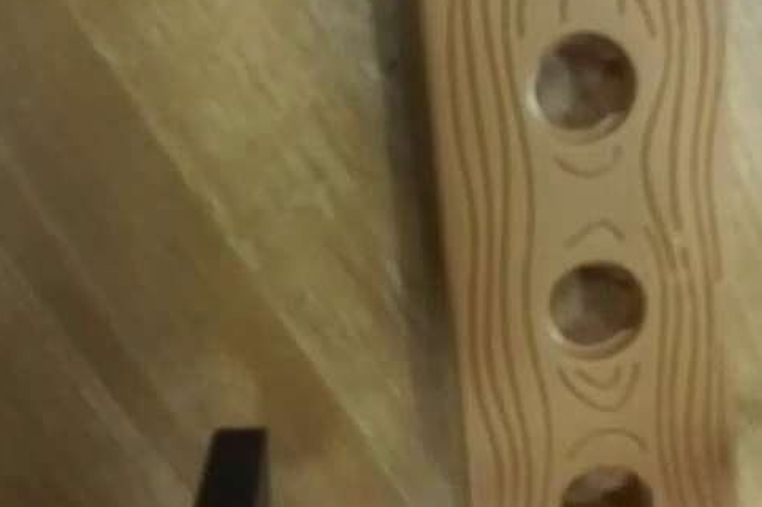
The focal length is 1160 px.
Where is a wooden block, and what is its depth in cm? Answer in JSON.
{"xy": [590, 213], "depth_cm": 14.9}
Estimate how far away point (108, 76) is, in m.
0.154
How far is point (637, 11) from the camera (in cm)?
14.4
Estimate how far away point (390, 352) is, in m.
0.168
